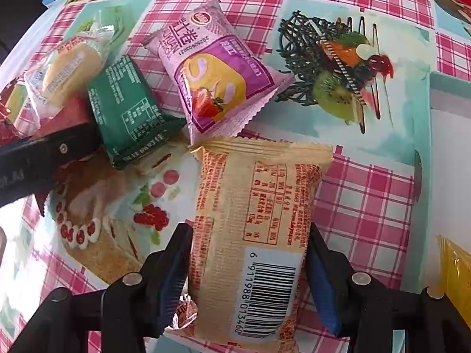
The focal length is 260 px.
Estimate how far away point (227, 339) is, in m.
0.088
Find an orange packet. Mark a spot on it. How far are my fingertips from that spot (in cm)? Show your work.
Where the fingertips would meet: at (246, 233), depth ≈ 12.9 cm
Orange packet: at (259, 186), depth ≈ 9.8 cm
Forward = object depth − fingertip depth = 9.8 − 12.9 = -3.1 cm
Right of the fingertips ≈ 0.5 cm
Down from the fingertips ≈ -2.7 cm
Straight-line distance = √(forward² + right² + down²) = √((-3.1)² + 0.5² + (-2.7)²) = 4.1 cm
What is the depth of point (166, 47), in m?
0.149
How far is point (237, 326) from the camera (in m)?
0.087
